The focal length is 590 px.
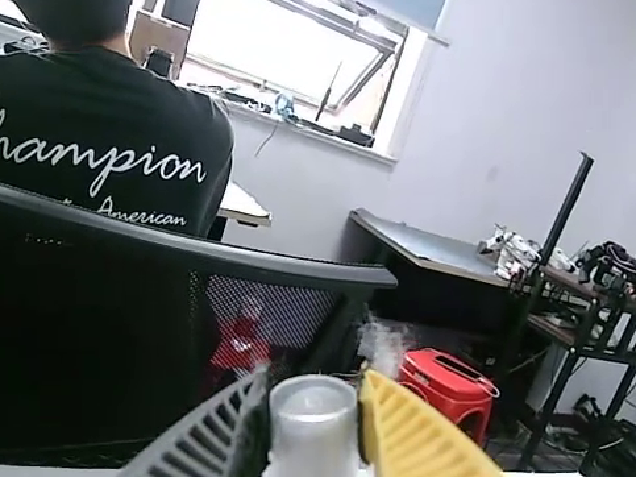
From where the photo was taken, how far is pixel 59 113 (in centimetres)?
72.5

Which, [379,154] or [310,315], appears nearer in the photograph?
[310,315]

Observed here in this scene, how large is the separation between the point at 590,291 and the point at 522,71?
1014 mm

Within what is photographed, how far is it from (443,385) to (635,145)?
1689 millimetres

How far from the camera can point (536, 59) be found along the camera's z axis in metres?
2.464

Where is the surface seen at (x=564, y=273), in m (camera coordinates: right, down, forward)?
(0.858, 0.121, 2.046)

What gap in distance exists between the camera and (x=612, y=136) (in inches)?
103.19

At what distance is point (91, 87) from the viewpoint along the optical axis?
74.3cm

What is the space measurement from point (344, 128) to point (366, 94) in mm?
161

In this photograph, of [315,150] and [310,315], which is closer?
[310,315]

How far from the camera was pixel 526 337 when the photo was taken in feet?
7.258

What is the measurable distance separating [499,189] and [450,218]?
250 mm

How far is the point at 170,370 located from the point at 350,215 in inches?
74.03

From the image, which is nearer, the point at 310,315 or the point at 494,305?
the point at 310,315

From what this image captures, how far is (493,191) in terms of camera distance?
257.7 cm

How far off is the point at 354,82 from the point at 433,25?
36.3 cm

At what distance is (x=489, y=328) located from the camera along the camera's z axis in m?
2.353

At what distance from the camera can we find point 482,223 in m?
2.603

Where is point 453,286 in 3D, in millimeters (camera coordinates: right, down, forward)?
(519, 184, 2253)

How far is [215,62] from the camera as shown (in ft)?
7.265

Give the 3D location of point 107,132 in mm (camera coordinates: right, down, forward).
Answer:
(-258, -130, 745)
